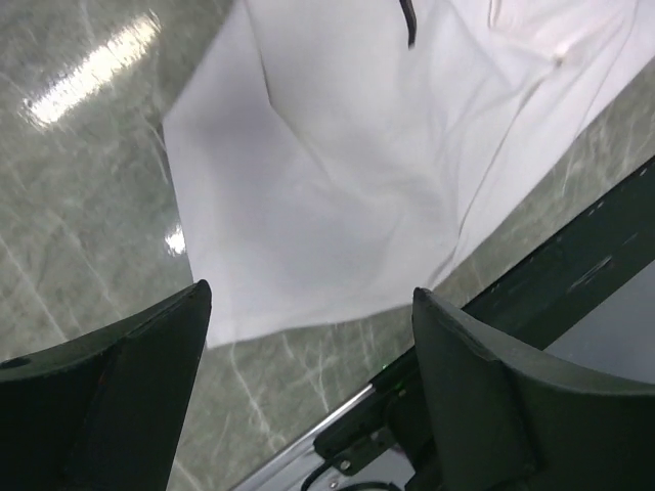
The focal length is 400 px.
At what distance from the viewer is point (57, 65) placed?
0.684ft

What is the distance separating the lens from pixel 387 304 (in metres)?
0.345

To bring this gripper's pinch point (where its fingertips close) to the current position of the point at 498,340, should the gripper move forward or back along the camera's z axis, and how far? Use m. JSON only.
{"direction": "back", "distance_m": 0.054}

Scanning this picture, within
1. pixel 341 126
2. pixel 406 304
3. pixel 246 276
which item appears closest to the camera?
pixel 341 126

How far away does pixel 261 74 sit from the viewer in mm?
242

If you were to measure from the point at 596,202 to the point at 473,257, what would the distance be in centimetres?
14.0

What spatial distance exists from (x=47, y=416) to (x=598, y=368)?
581 mm

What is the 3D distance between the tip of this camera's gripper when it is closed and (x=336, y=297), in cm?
17.7

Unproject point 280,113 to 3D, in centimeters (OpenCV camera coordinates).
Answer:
(-2.9, -8.6, 25.4)

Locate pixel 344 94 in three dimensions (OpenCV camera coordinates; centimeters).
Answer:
(1.2, -10.1, 26.2)

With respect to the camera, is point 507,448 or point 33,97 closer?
point 507,448

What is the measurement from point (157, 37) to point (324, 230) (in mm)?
159

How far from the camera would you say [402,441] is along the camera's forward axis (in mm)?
350

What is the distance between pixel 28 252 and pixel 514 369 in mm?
272

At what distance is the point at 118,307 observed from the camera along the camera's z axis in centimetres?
27.1

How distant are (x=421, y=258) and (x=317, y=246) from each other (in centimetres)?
9.3

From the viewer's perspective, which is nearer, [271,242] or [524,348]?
[524,348]

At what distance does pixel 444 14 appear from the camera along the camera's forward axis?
26.2cm

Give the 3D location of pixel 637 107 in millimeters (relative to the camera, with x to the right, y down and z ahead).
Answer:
(273, -123, 347)

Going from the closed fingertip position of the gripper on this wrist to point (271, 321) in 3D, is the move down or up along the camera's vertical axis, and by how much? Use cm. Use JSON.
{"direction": "down", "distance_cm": 4.0}

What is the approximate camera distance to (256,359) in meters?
0.325

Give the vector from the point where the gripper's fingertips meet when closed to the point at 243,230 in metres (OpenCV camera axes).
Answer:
(-0.051, -0.030, 0.128)

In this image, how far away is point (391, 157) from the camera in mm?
291

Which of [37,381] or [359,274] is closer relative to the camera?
[37,381]

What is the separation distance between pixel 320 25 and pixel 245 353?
0.240m

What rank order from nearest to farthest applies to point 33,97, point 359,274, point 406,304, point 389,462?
point 33,97 < point 359,274 < point 406,304 < point 389,462

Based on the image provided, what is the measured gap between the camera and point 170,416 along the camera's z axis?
0.113 m
